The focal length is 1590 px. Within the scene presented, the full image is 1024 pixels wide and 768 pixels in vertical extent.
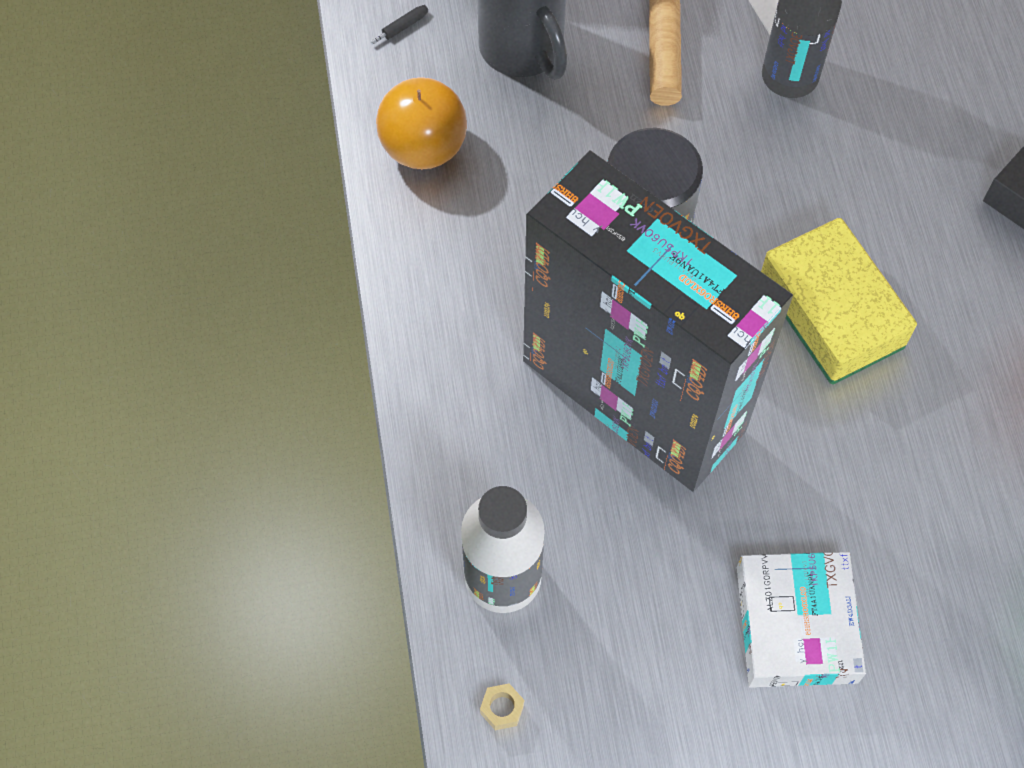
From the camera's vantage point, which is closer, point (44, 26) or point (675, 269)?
point (675, 269)

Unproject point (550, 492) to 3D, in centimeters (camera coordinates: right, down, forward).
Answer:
(2.7, 7.6, 111.7)

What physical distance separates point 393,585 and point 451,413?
94.3 centimetres

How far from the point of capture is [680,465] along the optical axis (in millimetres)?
1096

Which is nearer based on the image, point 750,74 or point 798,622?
point 798,622

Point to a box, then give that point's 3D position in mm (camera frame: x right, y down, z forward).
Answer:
[800, 619], at (191, 156, 1051)

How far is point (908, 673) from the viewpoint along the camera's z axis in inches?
41.86

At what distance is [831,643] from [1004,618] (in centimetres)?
13.0

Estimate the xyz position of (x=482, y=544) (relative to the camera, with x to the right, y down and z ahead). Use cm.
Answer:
(-1.8, 10.0, 99.0)

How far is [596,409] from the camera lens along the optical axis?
3.703ft

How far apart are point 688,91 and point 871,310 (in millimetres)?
249

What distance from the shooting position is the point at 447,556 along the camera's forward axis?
1.097 metres

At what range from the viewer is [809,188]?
122.4cm

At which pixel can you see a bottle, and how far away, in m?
[502, 550], 0.987 m

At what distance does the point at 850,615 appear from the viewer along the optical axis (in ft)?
3.451

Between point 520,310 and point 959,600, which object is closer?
point 959,600

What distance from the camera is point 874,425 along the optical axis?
3.739ft

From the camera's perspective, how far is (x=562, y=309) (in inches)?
40.98

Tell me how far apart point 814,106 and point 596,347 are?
33.9cm
